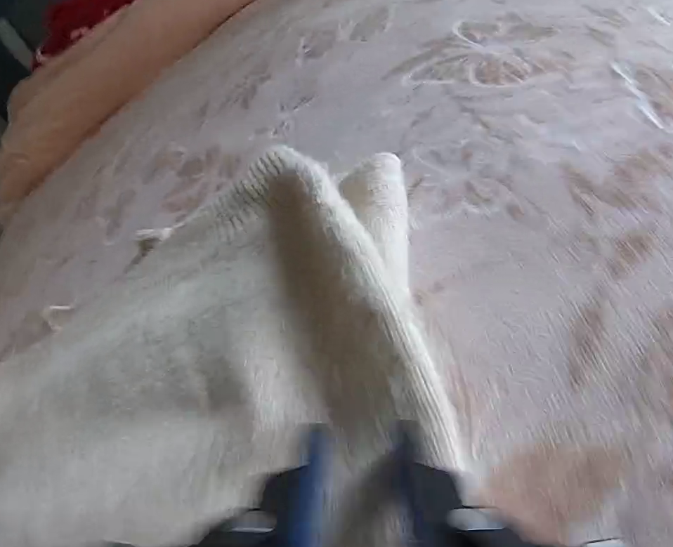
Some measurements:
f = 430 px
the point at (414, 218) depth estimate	22.1 cm.
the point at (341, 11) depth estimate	49.7 cm.
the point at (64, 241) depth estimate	49.8 cm.
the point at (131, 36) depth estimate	79.9 cm.
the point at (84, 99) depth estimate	83.3 cm.
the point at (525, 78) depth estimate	24.8 cm.
